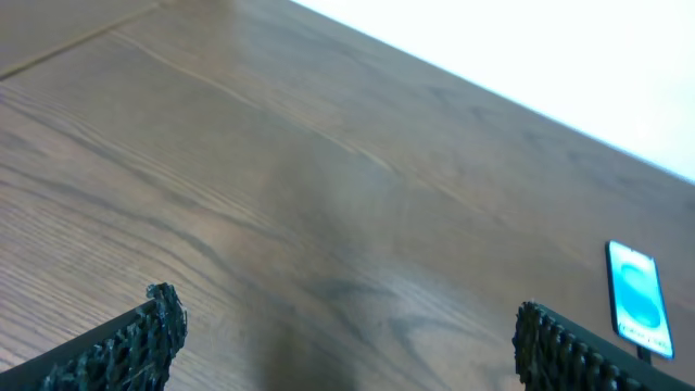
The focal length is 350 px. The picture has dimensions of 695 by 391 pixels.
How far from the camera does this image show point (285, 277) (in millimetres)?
388

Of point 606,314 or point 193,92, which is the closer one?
point 606,314

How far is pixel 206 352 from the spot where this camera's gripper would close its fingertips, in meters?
0.289

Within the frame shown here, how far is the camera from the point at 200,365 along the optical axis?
0.319 m

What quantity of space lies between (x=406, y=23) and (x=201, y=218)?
563mm

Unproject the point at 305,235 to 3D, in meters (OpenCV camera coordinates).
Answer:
(-0.054, 0.047, 0.426)

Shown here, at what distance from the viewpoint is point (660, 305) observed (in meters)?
0.488

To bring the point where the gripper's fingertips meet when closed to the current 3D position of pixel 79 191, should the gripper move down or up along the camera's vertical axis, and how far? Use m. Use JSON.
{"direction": "up", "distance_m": 0.039}

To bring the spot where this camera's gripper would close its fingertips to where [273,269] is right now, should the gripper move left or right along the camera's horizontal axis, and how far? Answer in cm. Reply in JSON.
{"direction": "left", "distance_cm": 8.4}

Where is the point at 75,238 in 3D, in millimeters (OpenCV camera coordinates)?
(-283, 44, 360)

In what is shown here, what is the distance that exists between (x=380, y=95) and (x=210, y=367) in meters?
0.496

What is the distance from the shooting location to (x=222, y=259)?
38.3cm

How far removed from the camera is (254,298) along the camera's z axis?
366mm

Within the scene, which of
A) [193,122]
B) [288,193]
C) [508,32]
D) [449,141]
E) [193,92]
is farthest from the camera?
[508,32]

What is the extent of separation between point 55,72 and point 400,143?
1.655 feet

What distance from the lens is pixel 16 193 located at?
37.2 cm

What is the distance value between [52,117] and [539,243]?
672 mm

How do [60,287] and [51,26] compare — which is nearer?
[60,287]

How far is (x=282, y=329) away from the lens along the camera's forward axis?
355mm

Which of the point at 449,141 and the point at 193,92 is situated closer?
the point at 193,92

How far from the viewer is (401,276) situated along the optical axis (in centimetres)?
42.3

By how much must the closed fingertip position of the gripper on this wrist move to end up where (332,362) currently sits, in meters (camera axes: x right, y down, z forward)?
(-0.016, 0.130, 0.252)

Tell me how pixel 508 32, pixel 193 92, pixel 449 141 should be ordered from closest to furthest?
pixel 193 92, pixel 449 141, pixel 508 32

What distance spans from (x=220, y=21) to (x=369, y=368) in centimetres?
64.1

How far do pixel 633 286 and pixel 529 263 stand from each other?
16.3 centimetres

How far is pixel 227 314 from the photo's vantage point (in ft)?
1.151

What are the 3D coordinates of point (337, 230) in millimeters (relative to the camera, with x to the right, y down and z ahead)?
(-16, 43, 440)
